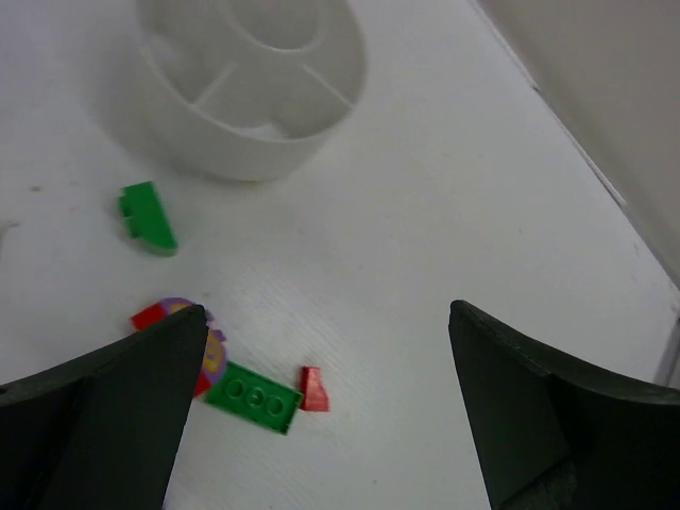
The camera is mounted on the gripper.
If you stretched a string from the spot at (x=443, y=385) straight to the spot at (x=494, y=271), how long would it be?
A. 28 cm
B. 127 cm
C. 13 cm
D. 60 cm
C.
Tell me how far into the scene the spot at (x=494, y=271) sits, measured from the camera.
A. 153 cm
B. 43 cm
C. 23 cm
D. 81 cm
B.
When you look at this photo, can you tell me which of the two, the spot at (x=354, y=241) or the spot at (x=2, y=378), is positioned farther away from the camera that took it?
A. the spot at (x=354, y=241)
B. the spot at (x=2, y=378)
A.
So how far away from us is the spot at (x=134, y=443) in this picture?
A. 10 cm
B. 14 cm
A.
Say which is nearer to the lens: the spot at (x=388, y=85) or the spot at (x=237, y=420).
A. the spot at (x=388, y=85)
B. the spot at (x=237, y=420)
B.
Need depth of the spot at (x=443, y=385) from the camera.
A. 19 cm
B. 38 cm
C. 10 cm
B.
